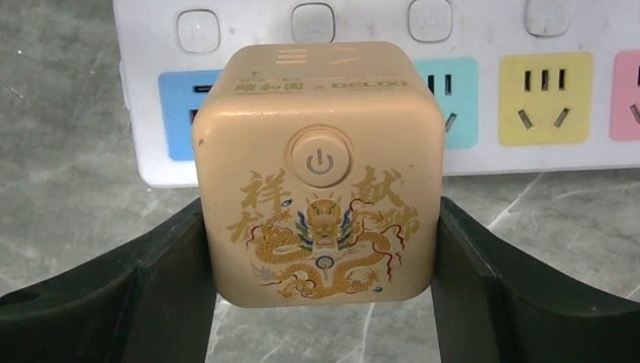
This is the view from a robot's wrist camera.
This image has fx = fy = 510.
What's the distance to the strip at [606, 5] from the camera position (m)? 0.170m
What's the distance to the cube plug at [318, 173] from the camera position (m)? 0.112m
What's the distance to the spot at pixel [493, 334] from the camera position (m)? 0.082m
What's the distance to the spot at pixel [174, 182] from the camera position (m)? 0.202m
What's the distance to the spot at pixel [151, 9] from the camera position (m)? 0.182m
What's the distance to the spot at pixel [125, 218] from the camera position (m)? 0.242m
